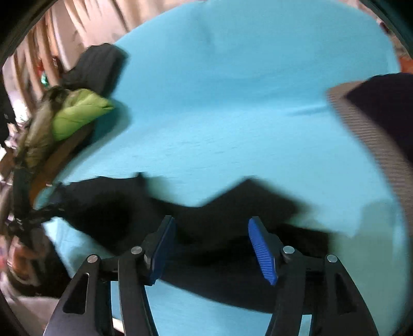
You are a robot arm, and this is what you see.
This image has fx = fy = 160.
depth to the spot at 135,104 - 62.8 centimetres
the pants seen at 206,232 camera distance - 21.2 centimetres
extra depth of the spot at 166,120 over the spot at 330,113 - 21.6 centimetres
the spot at 99,250 depth from viewpoint - 21.5 centimetres
the spot at 132,90 observed depth - 59.1 centimetres
camera range to the spot at 180,86 - 51.9 centimetres
3D dist the spot at 99,250 to the pants seen at 206,232 - 20.2 centimetres
